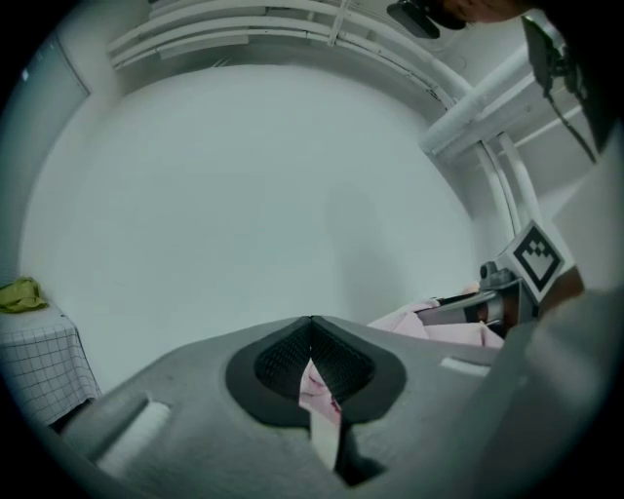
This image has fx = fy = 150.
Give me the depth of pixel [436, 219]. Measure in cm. about 66.9 cm
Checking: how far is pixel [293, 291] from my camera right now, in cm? about 46.4 cm
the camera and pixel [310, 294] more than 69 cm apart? no
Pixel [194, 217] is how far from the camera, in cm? about 42.1 cm
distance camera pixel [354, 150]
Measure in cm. about 60.3 cm
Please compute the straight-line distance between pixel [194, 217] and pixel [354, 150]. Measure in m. about 0.724 m
